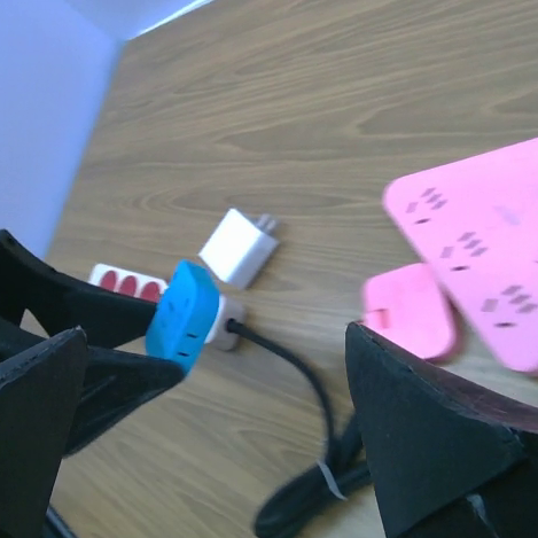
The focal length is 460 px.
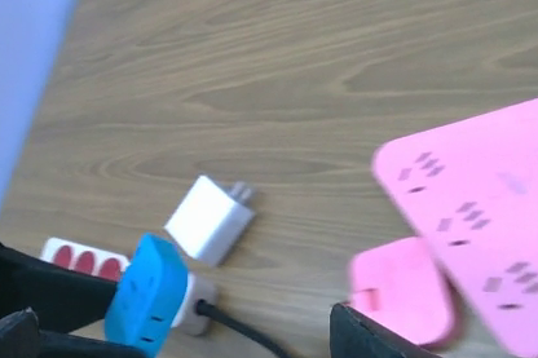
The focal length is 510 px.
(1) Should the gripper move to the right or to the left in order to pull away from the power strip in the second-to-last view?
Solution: left
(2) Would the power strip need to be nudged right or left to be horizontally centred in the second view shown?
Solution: left
